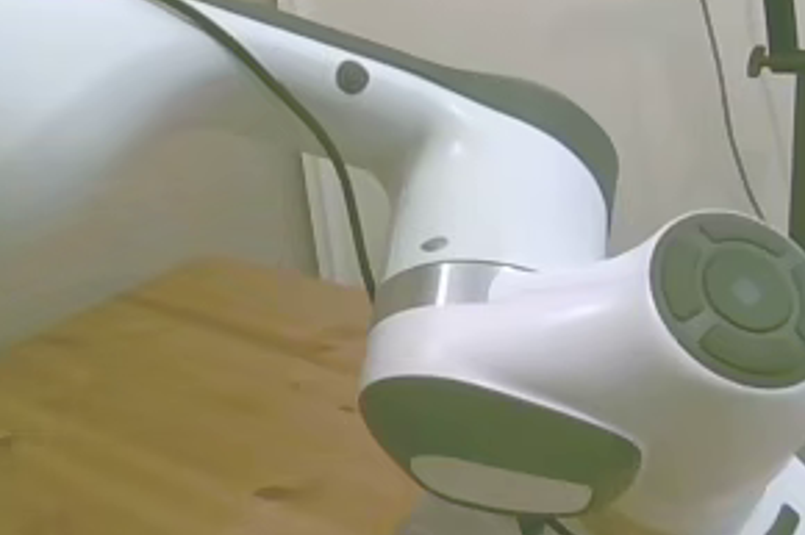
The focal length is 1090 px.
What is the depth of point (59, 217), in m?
0.37
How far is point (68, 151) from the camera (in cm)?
35.6
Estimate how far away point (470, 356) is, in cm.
40.0
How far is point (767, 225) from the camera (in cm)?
40.0
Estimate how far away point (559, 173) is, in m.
0.46
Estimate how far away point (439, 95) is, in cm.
46.7
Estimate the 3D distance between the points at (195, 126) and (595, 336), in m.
0.18
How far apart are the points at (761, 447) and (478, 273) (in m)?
0.12
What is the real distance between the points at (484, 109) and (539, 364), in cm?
12.0
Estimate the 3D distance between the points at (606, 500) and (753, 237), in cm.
11.6
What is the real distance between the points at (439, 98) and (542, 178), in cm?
5.6
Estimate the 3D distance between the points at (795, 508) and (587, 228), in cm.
16.1
